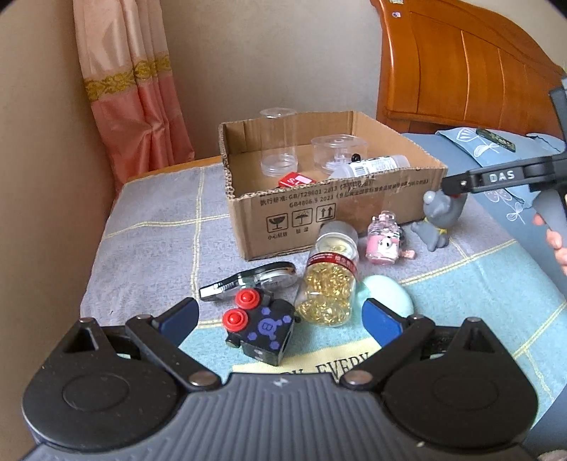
Tell me the distance from the viewpoint to the capsule bottle @ (328,280). Use millimetres. Answer in JSON. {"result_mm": 199}
Tell me the distance from the viewpoint to point (69,155). Use millimetres. Answer in JSON. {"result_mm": 440}
Tell me the distance from the viewpoint to point (501,244). Use millimetres. Answer in JSON. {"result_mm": 267}
